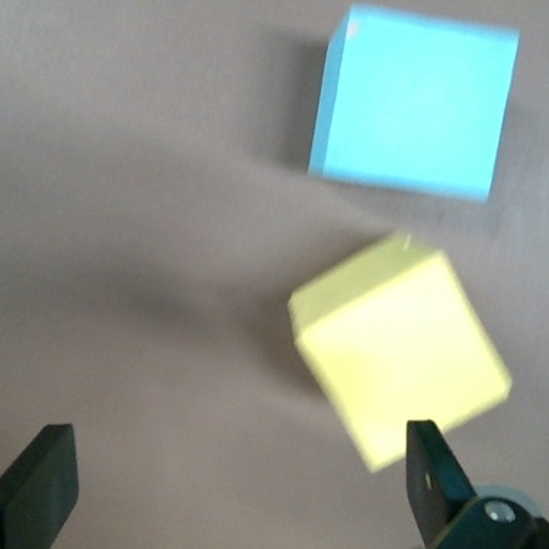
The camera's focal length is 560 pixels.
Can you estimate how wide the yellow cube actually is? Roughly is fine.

61 mm wide.

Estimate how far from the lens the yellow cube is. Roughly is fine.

Roughly 202 mm from the viewpoint.

